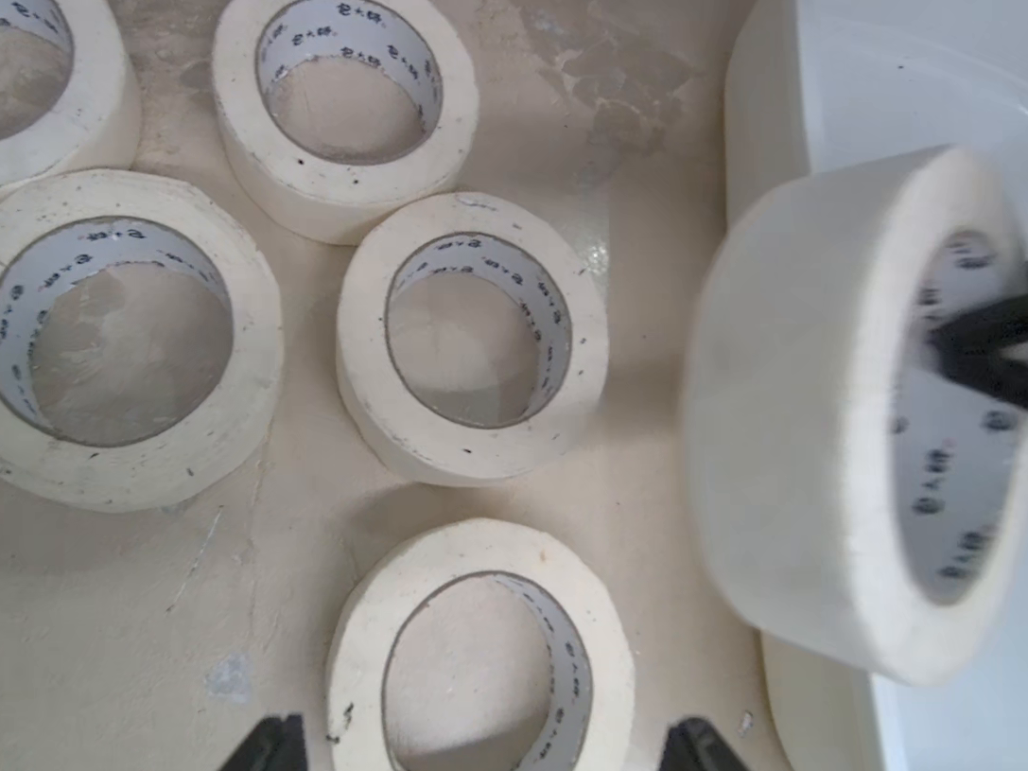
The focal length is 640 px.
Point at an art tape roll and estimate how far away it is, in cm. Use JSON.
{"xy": [855, 467], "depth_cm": 12.1}
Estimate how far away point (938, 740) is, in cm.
30.5
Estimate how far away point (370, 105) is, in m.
0.312
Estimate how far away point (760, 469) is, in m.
0.135
